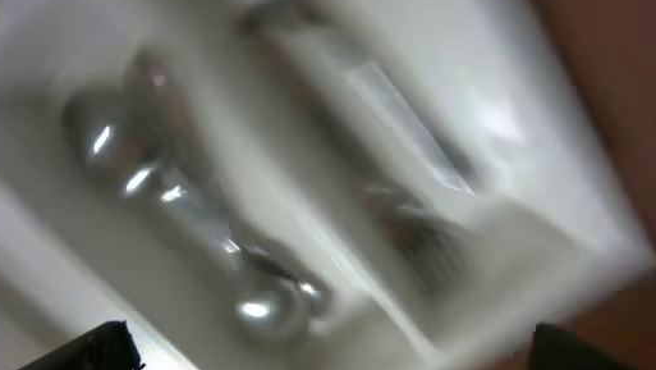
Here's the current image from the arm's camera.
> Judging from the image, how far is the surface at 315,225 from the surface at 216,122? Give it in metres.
That's roughly 0.080 metres.
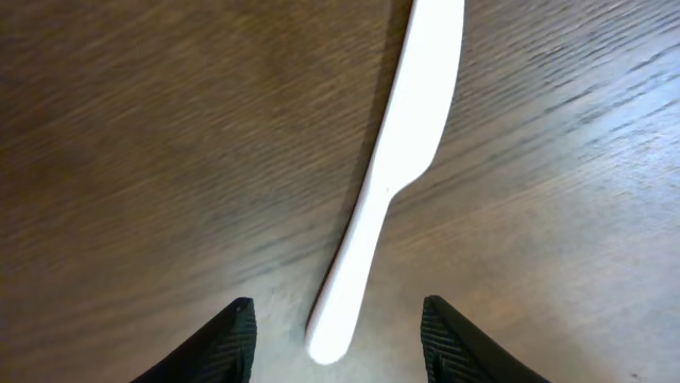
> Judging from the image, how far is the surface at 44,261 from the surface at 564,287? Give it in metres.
That's roughly 0.230 metres.
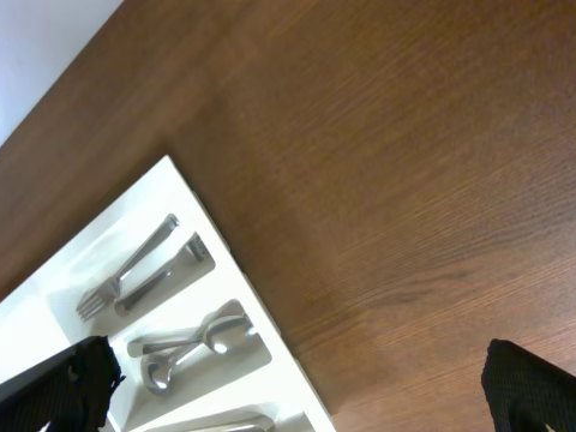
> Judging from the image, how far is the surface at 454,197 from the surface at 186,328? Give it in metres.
That's roughly 0.315 metres.
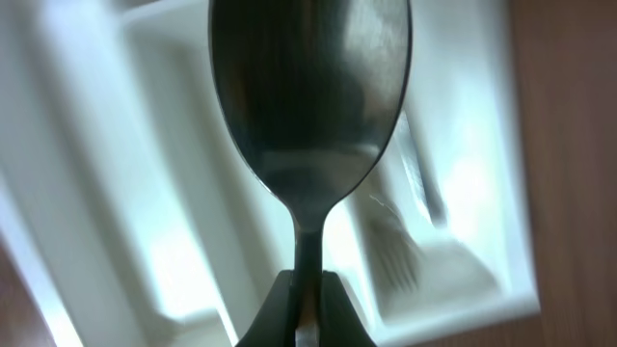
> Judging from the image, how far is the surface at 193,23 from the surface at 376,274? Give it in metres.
That's roughly 0.227 metres.
